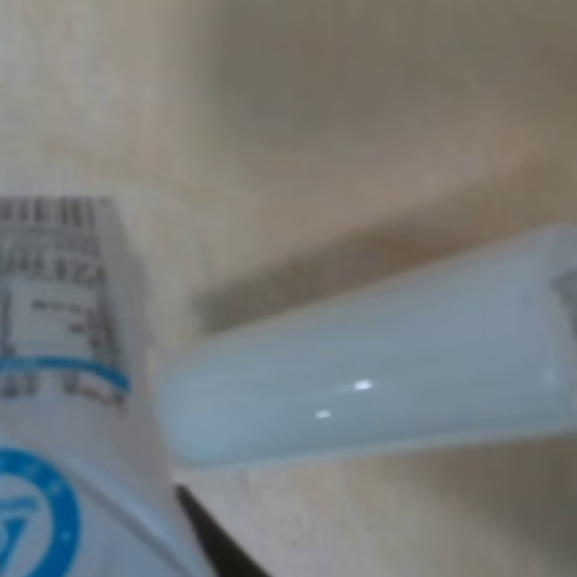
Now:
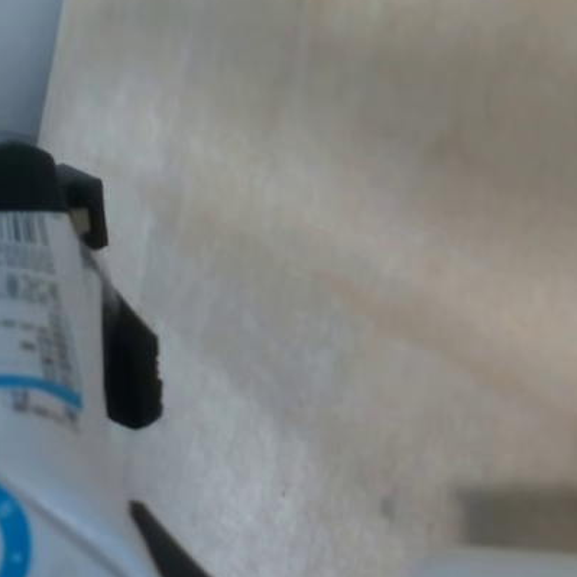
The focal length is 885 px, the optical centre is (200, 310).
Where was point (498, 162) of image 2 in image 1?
[142, 24]
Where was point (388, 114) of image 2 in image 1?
[48, 6]
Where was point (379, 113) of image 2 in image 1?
[41, 6]
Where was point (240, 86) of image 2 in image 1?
out of view
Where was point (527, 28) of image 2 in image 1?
out of view
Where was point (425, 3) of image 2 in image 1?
out of view
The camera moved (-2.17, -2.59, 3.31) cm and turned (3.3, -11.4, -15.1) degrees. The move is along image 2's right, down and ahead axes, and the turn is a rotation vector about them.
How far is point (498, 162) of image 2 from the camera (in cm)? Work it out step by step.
Match in image 1: (142, 24)
Lens distortion: small
Corrected for the turn = (142, 24) rotated by (-3.3, 11.4, 15.1) degrees = (387, 93)
Disparity in x = 387 - 498 = -111 px
Pixels from centre = 387 - 200 = 187 px
Depth = (focal length * move right - pixels from centre * move ahead) / disparity = (885 * (-2.17) - 187 * 3.31) / (-111) = (-1920.45 - 618.97) / (-111) = -2539.42 / (-111) = 22.9 cm
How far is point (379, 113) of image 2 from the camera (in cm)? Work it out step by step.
Match in image 1: (41, 6)
Lens distortion: small
Corrected for the turn = (41, 6) rotated by (-3.3, 11.4, 15.1) degrees = (294, 56)
Disparity in x = 294 - 379 = -85 px
Pixels from centre = 294 - 200 = 94 px
Depth = (focal length * move right - pixels from centre * move ahead) / disparity = (885 * (-2.17) - 94 * 3.31) / (-85) = (-1920.45 - 311.14) / (-85) = -2231.59 / (-85) = 26.3 cm
